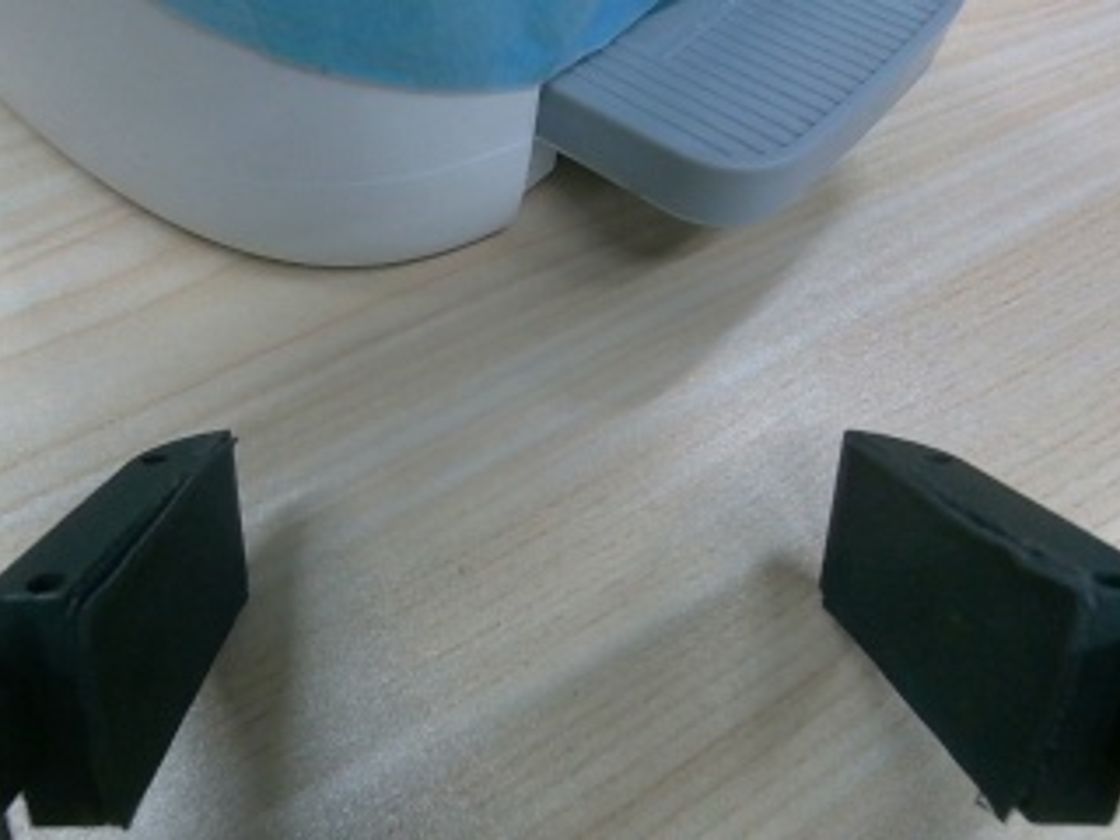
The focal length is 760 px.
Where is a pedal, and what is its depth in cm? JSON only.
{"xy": [747, 96], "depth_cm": 11.1}
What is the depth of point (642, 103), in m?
0.110
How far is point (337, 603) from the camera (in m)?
0.106
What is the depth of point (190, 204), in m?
0.126
